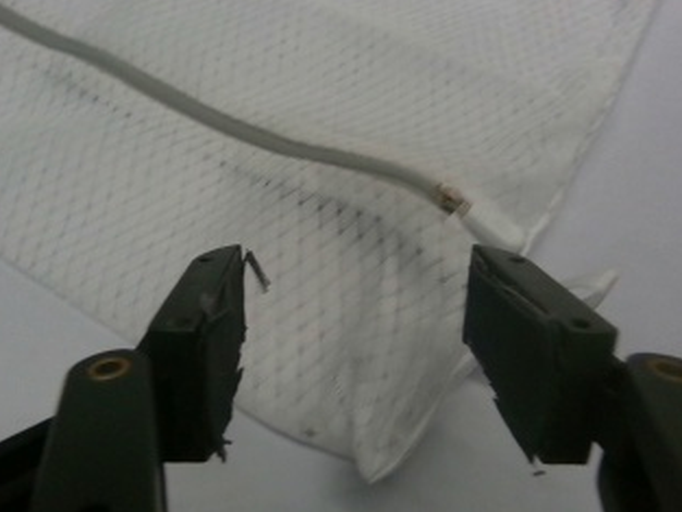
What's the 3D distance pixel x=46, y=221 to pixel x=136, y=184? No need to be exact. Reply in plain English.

approx 3 centimeters

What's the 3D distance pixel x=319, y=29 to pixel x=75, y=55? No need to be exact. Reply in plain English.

approx 11 centimeters

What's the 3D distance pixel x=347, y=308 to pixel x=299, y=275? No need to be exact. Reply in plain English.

approx 2 centimeters

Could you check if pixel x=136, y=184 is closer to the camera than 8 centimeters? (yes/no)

no

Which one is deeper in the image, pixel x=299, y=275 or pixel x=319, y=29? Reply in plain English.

Pixel x=319, y=29.

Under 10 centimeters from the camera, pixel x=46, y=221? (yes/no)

no

